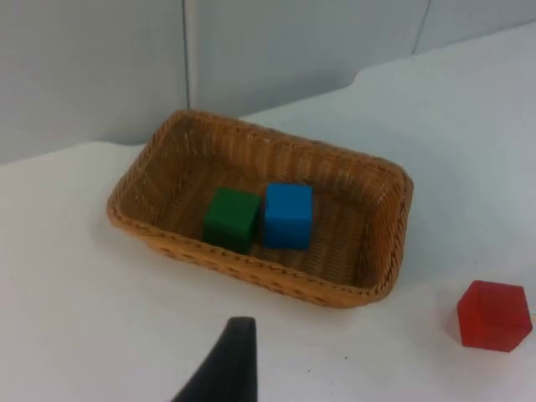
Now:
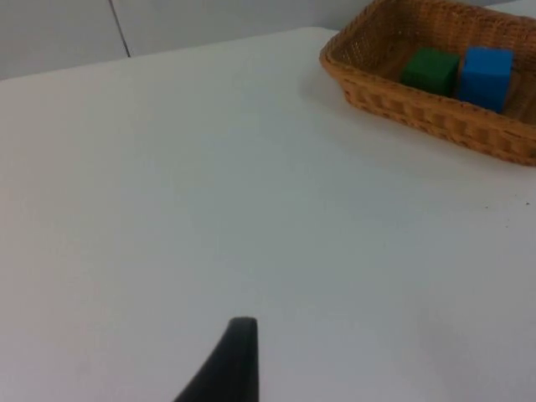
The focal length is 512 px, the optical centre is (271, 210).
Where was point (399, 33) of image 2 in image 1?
[196, 152]
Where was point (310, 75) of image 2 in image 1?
[100, 211]
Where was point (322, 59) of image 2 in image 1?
[109, 214]
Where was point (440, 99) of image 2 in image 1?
[247, 260]
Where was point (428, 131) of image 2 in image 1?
[240, 277]
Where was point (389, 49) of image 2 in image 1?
[187, 172]
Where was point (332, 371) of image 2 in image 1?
out of view
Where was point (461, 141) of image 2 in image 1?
[274, 288]
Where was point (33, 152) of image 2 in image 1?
out of view
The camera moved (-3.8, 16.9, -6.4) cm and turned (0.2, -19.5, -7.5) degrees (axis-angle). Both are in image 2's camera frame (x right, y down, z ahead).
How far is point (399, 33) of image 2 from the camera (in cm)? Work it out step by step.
Same point in image 1: (196, 152)
Lens distortion: small
With the camera's turn undone = (196, 152) rotated by (-0.2, 19.5, 7.5) degrees = (380, 155)
Parallax in y = 155 - 33 = 122 px
Pixels from centre = 155 - 210 = -55 px
Depth = (focal length * move down - pixels from centre * move ahead) / parallax = (512 * 16.9 - (-55) * (-6.4)) / 122 = (8652.8 - 352) / 122 = 8300.8 / 122 = 68.0 cm
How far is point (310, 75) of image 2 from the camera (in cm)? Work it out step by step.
Same point in image 1: (100, 211)
Lens distortion: small
With the camera's turn undone = (100, 211) rotated by (-0.2, 19.5, 7.5) degrees = (281, 203)
Parallax in y = 203 - 75 = 128 px
Pixels from centre = 203 - 210 = -7 px
Depth = (focal length * move down - pixels from centre * move ahead) / parallax = (512 * 16.9 - (-7) * (-6.4)) / 128 = (8652.8 - 44.8) / 128 = 8608 / 128 = 67.2 cm
